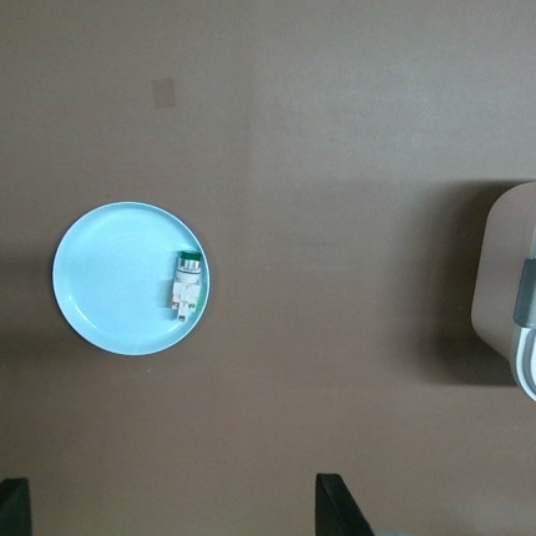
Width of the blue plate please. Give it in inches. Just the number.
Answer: 7.3
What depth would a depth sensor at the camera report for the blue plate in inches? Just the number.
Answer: 22.8
